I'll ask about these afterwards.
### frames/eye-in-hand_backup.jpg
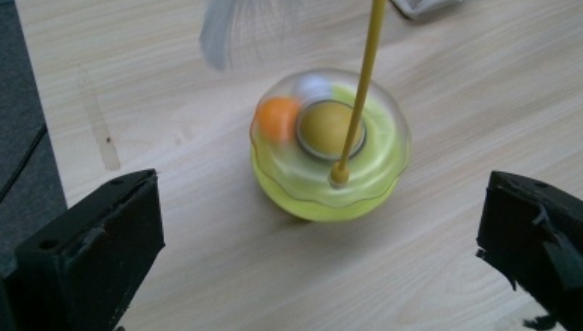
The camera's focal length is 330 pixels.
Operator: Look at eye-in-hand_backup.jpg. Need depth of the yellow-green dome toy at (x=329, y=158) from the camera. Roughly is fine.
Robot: 7 in
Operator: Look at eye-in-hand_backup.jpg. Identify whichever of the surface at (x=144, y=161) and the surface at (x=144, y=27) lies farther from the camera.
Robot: The surface at (x=144, y=27)
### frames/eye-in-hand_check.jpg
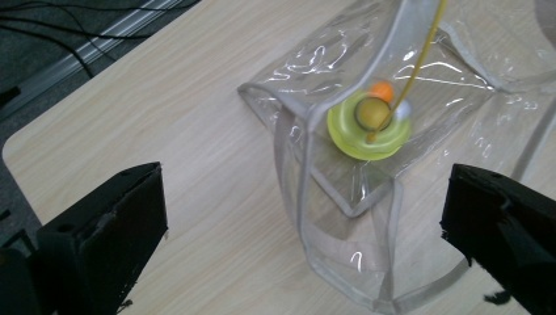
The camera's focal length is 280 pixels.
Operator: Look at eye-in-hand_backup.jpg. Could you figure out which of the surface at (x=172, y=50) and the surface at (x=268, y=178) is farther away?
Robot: The surface at (x=172, y=50)
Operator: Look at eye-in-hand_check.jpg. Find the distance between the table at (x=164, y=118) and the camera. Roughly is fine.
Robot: 14 in
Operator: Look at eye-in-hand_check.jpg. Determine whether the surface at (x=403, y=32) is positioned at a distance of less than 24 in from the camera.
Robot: Yep
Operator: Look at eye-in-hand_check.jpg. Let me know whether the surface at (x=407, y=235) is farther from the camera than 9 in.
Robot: Yep
